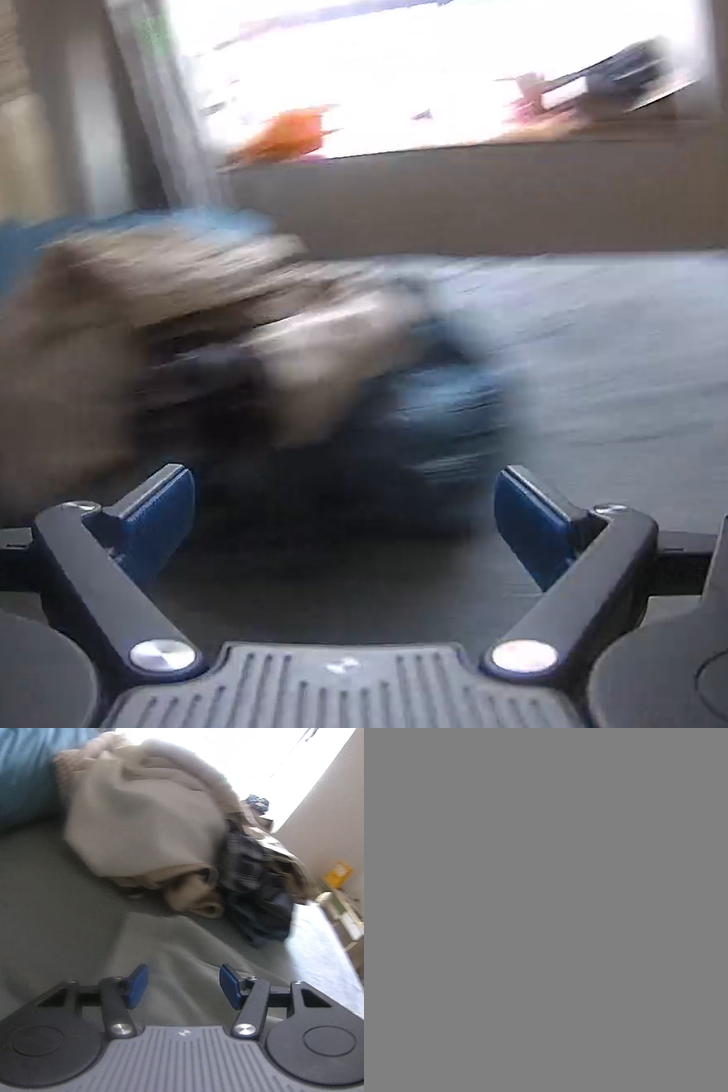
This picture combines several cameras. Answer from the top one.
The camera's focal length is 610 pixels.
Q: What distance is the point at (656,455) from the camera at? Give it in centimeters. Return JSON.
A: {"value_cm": 52.5}
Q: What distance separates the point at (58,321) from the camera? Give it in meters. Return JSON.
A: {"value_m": 0.616}
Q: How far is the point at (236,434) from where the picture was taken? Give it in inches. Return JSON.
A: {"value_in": 18.1}
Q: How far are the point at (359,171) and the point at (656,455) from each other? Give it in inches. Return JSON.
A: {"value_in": 60.7}
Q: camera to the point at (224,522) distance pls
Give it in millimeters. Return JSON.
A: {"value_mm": 459}
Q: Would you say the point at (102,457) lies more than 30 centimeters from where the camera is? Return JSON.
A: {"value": true}
